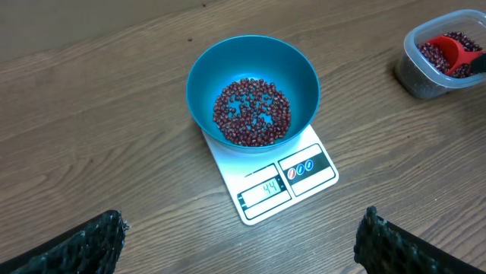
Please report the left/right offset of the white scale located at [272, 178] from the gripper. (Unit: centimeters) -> Right 3.9 centimeters.
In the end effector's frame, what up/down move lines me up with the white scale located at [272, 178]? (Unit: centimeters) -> Down 13.0 centimeters.
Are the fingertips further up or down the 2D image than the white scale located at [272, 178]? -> Down.
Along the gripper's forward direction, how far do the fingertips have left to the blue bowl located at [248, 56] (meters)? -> Around 0.307 meters.
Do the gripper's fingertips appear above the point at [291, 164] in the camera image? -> No.
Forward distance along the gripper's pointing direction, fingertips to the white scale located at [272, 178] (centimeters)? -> Around 21.4 centimeters.
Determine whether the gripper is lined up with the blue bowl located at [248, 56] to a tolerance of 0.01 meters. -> No.
